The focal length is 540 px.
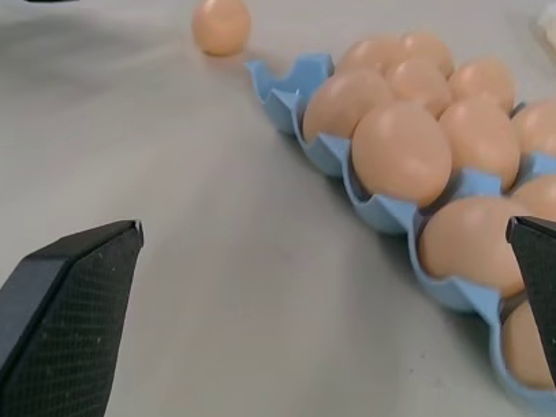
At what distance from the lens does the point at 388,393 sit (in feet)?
0.597

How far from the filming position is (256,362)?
0.185m

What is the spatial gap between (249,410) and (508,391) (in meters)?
0.091

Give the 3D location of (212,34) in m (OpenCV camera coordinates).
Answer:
(-0.043, -0.115, 0.356)

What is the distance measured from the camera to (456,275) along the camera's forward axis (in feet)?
0.637

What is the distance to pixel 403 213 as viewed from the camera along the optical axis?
0.689 feet

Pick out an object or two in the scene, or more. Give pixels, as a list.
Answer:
- carton (283, 86)

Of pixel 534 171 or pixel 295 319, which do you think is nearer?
pixel 295 319

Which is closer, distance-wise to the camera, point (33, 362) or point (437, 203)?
point (33, 362)

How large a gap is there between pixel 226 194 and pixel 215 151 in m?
0.036

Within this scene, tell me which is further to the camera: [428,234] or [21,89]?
[21,89]

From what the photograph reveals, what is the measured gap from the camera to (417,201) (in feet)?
0.713

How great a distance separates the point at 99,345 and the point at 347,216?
182 millimetres

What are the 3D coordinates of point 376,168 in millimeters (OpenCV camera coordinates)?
(41, -17, 222)

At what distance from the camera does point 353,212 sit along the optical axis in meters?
0.256

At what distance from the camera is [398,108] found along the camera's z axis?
23.2 cm

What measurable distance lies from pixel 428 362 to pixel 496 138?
111 millimetres

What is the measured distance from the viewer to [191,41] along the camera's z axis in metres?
0.384
